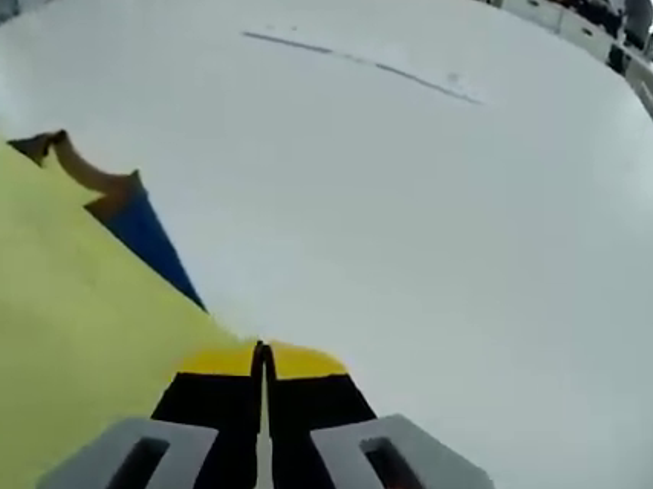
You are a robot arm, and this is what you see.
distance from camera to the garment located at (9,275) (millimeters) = 125
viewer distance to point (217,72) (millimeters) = 271
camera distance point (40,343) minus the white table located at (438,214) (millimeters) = -79
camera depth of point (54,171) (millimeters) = 179
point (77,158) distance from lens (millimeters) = 191
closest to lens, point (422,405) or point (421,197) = point (422,405)
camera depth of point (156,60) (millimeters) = 290
